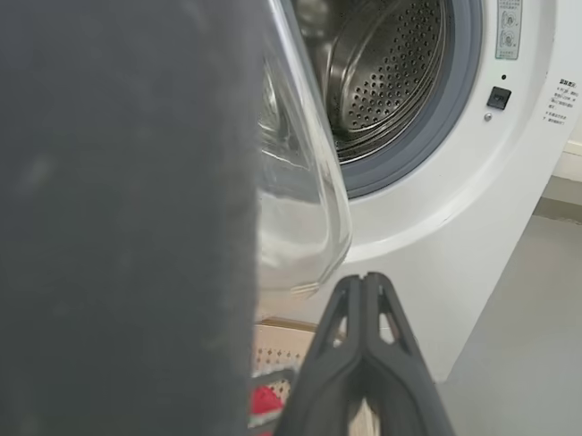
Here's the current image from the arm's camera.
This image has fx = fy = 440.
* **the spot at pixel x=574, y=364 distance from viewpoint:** 74 cm.
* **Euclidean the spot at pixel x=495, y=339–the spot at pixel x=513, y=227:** 37 cm.
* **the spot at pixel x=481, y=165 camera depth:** 47 cm.
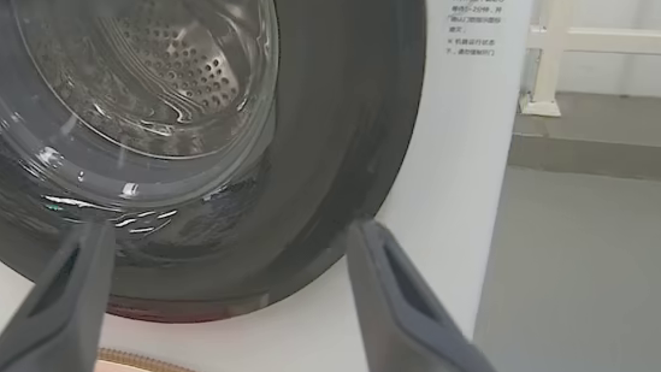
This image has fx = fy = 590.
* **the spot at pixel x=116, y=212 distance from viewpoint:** 47 cm.
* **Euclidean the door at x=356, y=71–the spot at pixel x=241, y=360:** 31 cm.
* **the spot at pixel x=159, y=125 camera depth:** 48 cm.
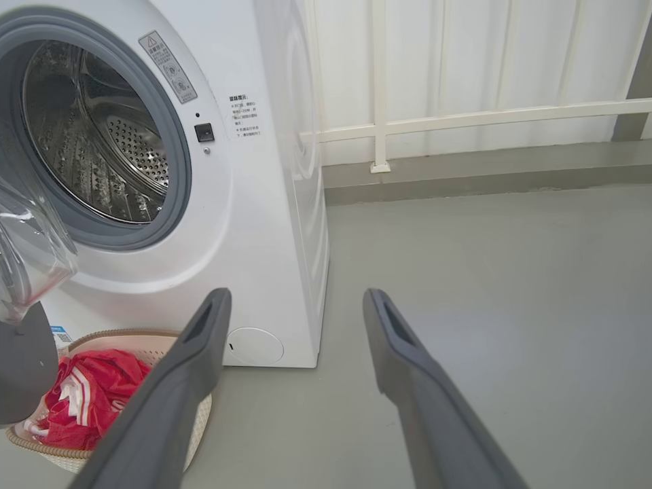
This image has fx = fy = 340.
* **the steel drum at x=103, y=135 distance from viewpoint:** 63 cm.
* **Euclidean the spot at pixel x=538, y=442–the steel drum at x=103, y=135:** 92 cm.
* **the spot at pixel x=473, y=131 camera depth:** 125 cm.
